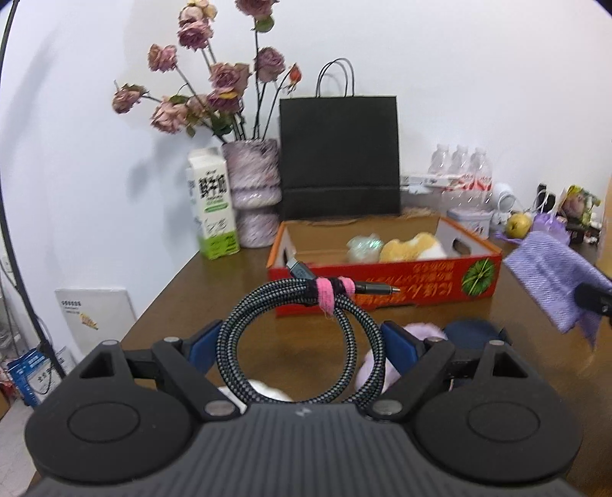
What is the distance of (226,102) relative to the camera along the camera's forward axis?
18.18 inches

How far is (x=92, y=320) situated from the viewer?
86.4cm

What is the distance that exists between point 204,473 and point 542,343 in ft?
1.242

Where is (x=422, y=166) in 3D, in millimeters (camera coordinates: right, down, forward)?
(313, -234, 688)

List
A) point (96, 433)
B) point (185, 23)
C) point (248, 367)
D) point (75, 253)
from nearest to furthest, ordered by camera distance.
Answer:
point (96, 433) < point (248, 367) < point (185, 23) < point (75, 253)

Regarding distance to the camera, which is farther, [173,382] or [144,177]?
[144,177]

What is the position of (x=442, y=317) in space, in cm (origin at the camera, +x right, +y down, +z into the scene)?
(18.0, 8.1, 33.5)

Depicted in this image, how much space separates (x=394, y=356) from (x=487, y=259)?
30.5 centimetres

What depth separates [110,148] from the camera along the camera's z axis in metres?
0.664

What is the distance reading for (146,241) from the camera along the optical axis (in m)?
0.766

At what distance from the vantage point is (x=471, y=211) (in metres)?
0.621

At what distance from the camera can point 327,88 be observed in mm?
622

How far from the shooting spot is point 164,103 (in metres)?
0.428

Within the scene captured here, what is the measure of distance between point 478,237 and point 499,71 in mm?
618

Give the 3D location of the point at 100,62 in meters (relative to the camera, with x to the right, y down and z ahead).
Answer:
(-0.633, -0.596, 0.557)

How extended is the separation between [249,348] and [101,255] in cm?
78.1

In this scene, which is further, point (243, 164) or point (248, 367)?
point (243, 164)

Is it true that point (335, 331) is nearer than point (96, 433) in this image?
No

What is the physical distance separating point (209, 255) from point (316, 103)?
39.7cm

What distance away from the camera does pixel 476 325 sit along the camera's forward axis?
272 mm

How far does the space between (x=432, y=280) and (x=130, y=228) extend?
0.812m

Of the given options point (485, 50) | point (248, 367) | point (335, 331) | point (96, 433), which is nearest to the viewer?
point (96, 433)

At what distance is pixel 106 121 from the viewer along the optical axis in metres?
0.632
